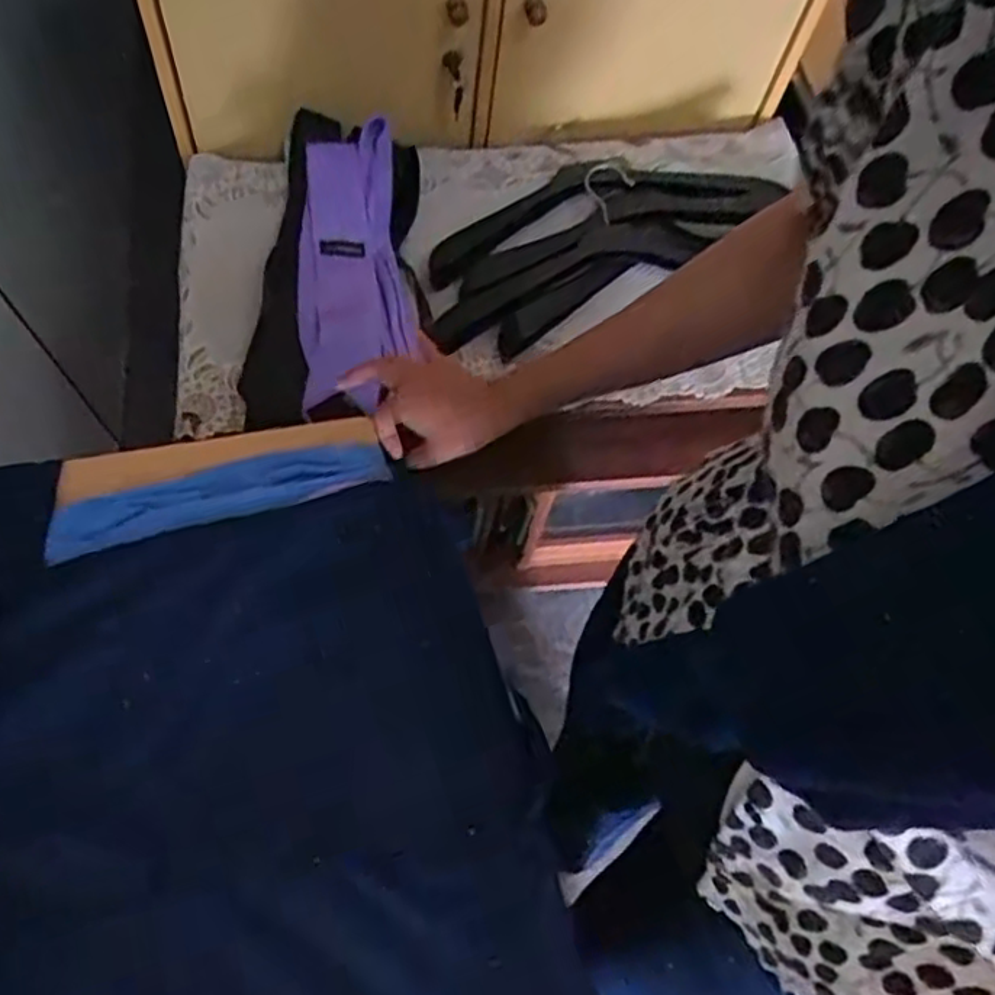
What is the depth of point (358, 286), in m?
0.82
